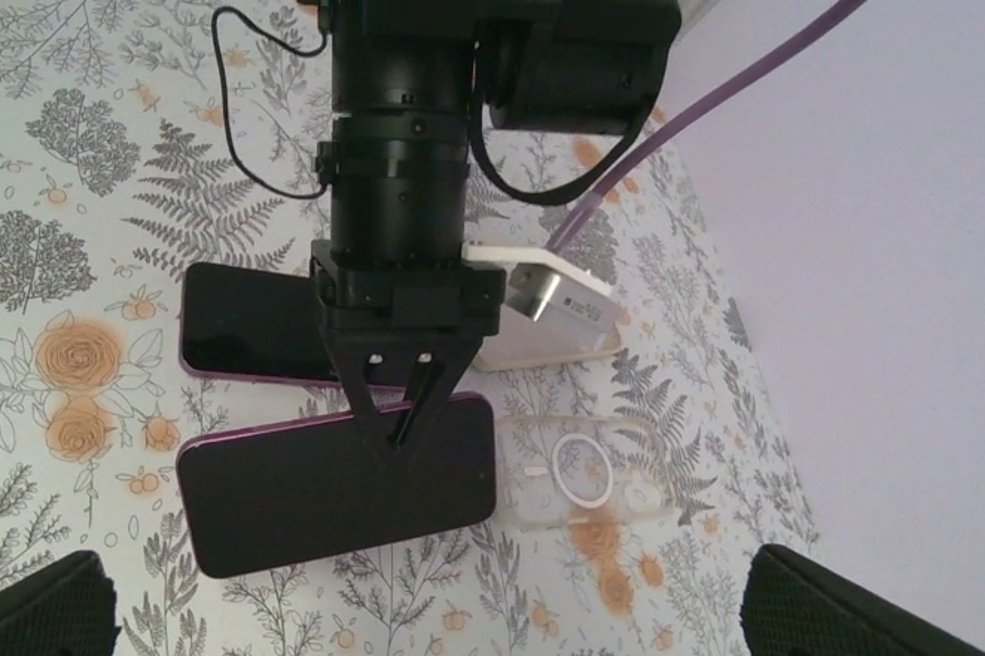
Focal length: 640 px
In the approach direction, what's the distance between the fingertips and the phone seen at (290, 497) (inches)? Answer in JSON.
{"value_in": 6.8}

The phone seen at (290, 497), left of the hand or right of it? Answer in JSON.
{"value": "left"}

